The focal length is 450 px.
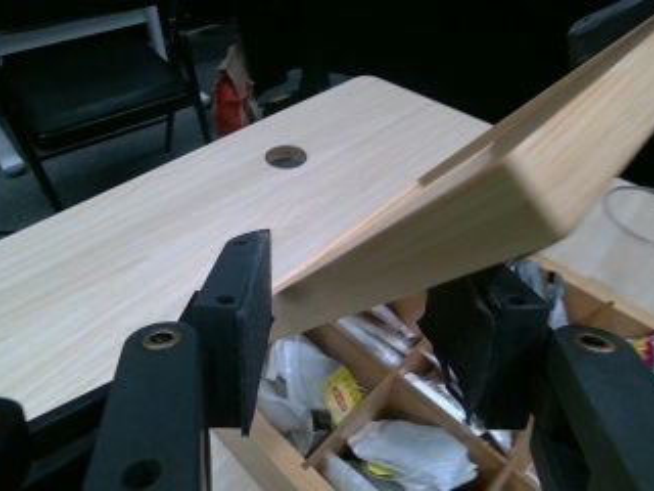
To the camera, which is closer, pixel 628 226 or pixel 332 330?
pixel 332 330

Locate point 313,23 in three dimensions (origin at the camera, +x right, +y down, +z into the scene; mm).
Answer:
(-47, -759, 1514)

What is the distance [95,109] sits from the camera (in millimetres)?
997

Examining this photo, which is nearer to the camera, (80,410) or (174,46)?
(80,410)

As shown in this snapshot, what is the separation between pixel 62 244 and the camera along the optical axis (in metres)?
0.405

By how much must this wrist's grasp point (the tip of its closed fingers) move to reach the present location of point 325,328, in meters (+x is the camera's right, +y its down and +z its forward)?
(-0.007, 0.043, 0.156)

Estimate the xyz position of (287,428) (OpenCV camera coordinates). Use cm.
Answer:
(-2.1, 9.4, 22.8)

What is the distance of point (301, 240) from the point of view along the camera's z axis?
1.386 ft

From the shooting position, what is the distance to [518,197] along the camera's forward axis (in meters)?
0.051

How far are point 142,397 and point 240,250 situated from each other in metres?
0.042

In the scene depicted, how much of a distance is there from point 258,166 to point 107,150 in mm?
1314

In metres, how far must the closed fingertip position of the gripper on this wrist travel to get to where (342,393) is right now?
0.155

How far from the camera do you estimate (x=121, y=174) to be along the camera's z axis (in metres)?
1.480

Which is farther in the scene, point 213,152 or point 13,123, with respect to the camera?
point 13,123

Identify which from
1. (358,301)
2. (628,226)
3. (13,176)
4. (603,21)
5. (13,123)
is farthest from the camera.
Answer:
(13,176)

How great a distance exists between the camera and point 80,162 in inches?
59.80

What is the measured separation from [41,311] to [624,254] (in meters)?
0.450

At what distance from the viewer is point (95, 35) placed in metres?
1.729

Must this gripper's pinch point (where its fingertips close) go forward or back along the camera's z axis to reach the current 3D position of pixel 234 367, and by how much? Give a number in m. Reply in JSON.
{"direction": "back", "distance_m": 0.039}

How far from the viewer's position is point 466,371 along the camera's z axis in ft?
0.277

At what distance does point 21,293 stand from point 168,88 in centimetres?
85.1

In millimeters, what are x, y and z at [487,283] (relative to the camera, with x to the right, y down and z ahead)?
(29, 7, 82)

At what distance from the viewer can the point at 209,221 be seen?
436mm

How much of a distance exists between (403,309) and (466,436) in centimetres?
9.0

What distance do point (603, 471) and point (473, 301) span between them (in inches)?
1.34

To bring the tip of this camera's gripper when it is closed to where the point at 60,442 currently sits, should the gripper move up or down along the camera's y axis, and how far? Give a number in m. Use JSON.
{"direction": "down", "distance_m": 0.020}

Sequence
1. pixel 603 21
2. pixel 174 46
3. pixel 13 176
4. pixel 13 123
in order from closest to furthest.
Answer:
1. pixel 603 21
2. pixel 13 123
3. pixel 174 46
4. pixel 13 176
